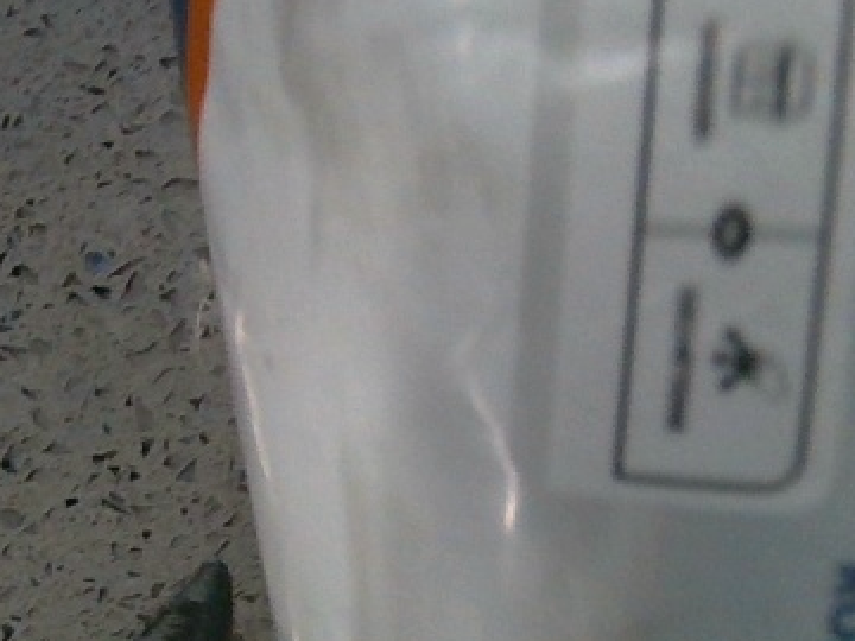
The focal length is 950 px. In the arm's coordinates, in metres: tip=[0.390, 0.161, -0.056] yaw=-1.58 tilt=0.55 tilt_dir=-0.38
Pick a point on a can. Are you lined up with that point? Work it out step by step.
Can: at (561, 395)
Spot straight below the gripper: (330, 539)
Offset right in the image ≈ -0.005 m, ignoring height (the point only appears right of the landing spot because of the viewpoint)
Offset up in the image ≈ 0.023 m
Image right, in the arm's axes = (cos(yaw), sin(yaw)) = (cos(-1.58), sin(-1.58)) = (-0.009, -1.000)
Image up, in the arm's axes = (-sin(yaw), cos(yaw)) = (1.000, -0.009)
Move = offset right × image right + offset up × image up = -0.005 × (-0.009, -1.000) + 0.023 × (1.000, -0.009) = (0.023, 0.005) m
New position = tip + move = (0.390, 0.161) + (0.023, 0.005) = (0.413, 0.166) m
Length of the move = √(0.023² + 0.005²) = 0.024 m
Lined up (within 0.02 m)? 0.024 ≥ 0.02, so no
